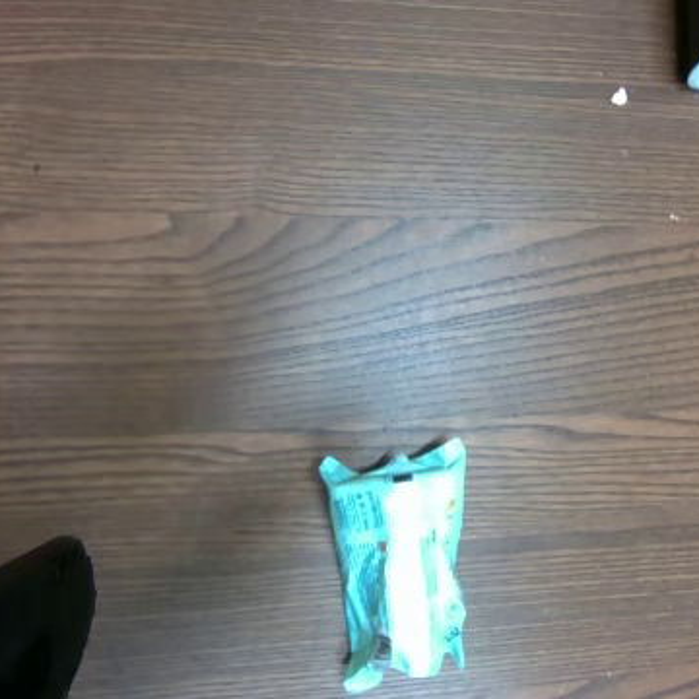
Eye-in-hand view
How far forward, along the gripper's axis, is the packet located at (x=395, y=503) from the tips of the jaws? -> 0.191 m.
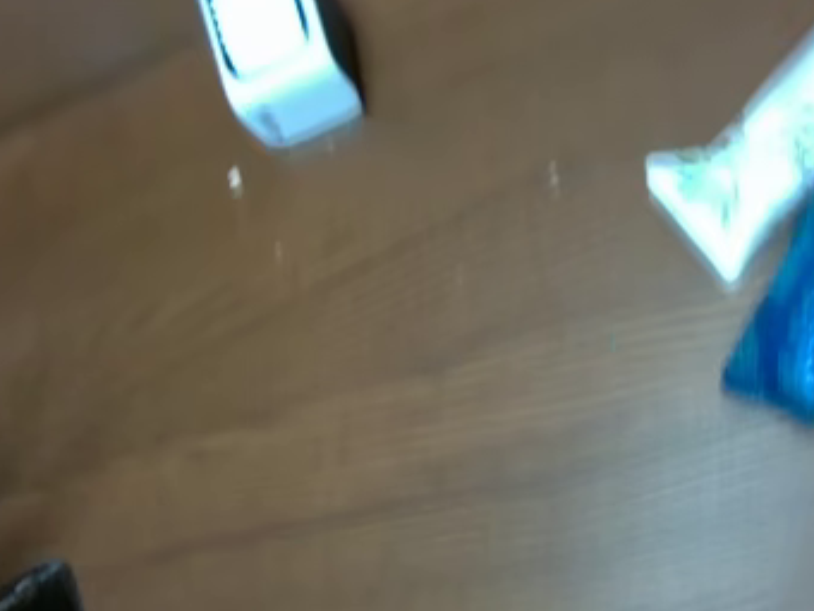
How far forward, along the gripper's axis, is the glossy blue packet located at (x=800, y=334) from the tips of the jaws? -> 0.272 m.
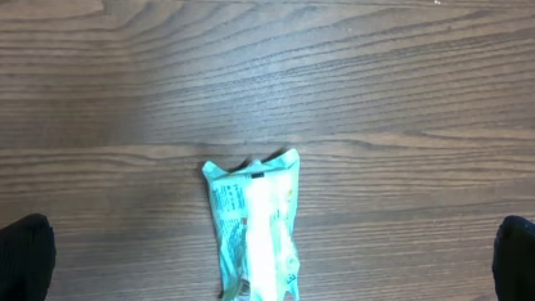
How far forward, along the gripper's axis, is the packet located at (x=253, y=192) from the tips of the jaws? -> 0.191 m.
